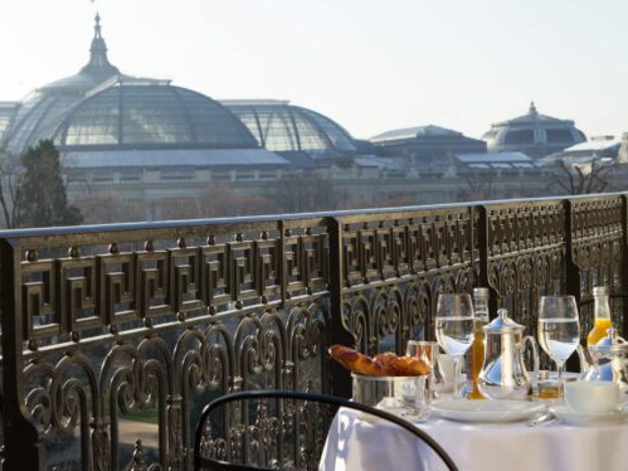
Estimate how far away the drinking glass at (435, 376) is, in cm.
364.1
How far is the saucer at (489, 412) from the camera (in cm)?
346.7
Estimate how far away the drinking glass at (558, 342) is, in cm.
375.8
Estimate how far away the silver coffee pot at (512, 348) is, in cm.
366.8
